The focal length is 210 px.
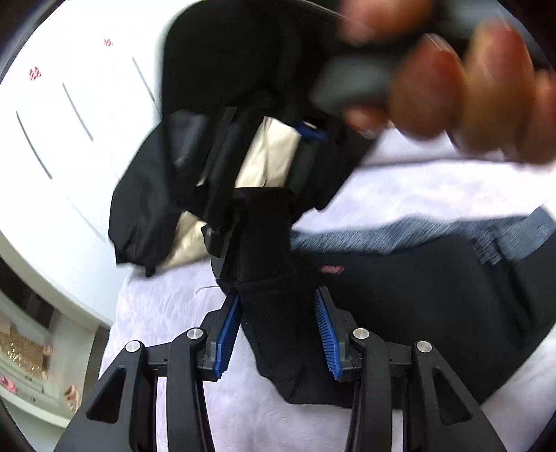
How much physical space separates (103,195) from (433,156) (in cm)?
124.6

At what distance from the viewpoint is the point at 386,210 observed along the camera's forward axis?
307 millimetres

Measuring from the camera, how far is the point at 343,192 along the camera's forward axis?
36.8 centimetres

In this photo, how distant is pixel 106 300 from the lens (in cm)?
82.0

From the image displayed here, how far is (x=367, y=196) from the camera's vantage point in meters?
0.338

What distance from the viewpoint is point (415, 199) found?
29.2 cm

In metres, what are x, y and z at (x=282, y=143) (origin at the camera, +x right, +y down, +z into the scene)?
(0.006, -0.179, 0.389)

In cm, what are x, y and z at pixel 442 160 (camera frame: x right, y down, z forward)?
(30.7, -14.2, 30.0)

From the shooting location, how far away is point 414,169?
0.321 meters

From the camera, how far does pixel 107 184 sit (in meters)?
0.787

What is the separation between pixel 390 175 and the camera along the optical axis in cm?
34.0

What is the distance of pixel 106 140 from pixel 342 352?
48.15 inches

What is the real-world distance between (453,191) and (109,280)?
131.5cm

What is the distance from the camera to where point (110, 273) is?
32.56 inches

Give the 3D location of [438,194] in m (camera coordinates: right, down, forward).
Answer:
(0.258, -0.067, 0.273)
